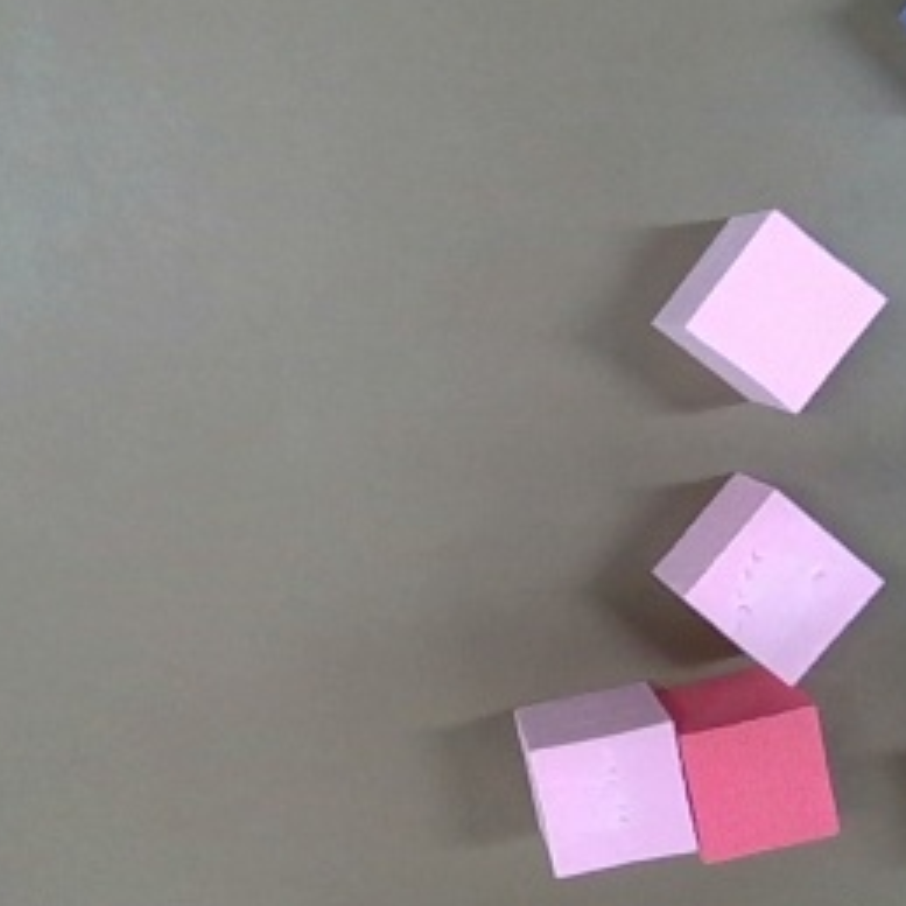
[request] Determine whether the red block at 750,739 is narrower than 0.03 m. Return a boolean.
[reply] False
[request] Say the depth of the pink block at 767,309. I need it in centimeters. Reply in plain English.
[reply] In this image, the depth of the pink block at 767,309 is roughly 55.5 cm.
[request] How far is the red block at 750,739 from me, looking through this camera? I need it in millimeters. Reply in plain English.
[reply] The camera sees the red block at 750,739 at a depth of 582 mm.
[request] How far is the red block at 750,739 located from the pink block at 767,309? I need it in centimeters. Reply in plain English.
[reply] As the crow flies, the red block at 750,739 to the pink block at 767,309 is 18.3 cm.
